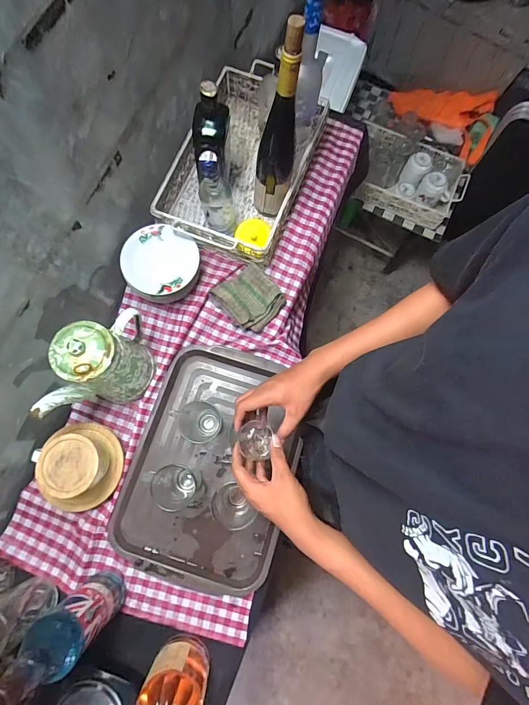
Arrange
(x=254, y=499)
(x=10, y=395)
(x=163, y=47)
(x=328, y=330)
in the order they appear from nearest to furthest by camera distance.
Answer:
(x=254, y=499), (x=10, y=395), (x=163, y=47), (x=328, y=330)

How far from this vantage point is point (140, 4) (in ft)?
1.691

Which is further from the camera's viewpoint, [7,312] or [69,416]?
[69,416]

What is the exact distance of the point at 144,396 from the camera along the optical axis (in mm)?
689

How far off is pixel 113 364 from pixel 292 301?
1.251 feet

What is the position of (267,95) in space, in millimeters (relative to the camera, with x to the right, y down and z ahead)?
(6, -580, 776)

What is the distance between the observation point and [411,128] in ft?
4.134

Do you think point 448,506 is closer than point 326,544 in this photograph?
Yes

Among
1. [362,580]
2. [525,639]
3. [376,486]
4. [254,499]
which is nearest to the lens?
[525,639]

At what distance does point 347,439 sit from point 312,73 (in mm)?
639

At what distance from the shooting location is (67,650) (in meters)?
0.460

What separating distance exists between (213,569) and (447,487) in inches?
21.39

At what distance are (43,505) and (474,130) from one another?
5.630 ft

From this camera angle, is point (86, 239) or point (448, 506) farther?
point (86, 239)

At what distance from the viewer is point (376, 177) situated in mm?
1193

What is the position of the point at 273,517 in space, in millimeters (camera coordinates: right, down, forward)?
(11, 213, 443)

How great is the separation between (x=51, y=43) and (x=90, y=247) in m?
0.275

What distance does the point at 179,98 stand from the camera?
27.66 inches

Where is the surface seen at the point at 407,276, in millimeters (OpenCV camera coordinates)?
(688, -366, 1656)

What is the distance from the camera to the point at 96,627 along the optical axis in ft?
1.675

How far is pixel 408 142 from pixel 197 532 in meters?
1.332

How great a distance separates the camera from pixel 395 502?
11.96 inches

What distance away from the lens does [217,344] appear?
0.727 metres
